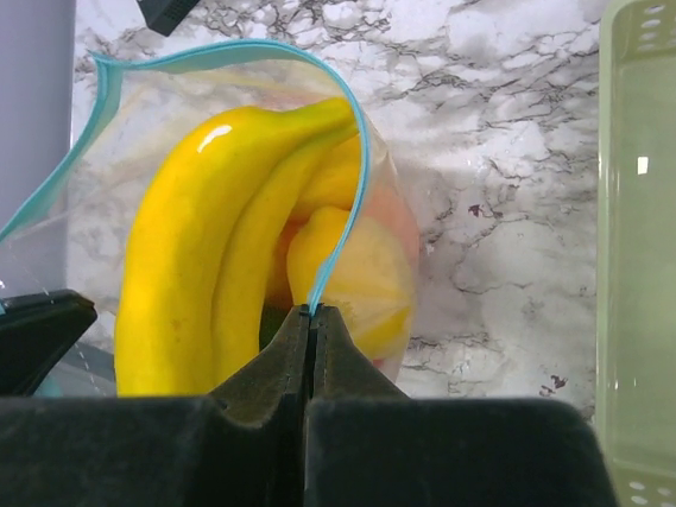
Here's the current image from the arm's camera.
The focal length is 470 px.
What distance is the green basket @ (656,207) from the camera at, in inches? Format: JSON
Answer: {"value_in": 11.5}
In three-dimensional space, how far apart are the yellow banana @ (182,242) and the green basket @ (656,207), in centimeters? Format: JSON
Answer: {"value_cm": 28.7}
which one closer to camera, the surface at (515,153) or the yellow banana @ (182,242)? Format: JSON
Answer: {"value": "yellow banana @ (182,242)"}
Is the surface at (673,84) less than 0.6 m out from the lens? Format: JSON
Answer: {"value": true}
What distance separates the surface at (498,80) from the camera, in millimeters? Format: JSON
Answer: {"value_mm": 339}
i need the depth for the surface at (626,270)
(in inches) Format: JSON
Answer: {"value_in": 11.8}
